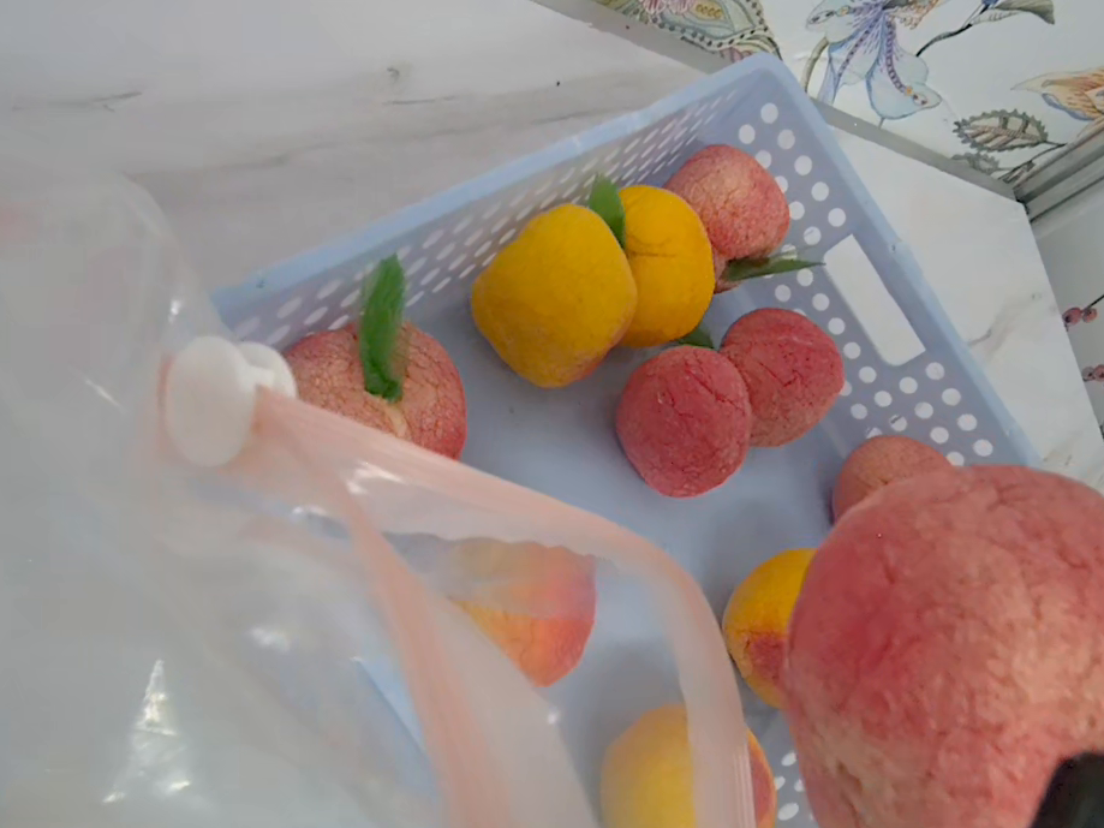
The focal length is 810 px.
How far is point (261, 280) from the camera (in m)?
0.213
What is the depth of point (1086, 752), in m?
0.097
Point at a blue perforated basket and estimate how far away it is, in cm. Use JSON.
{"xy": [913, 376], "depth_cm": 41.2}
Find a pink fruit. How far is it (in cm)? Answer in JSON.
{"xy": [1009, 637], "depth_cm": 10.3}
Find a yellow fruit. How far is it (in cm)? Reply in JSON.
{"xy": [553, 297], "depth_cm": 29.9}
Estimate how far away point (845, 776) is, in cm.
11.5
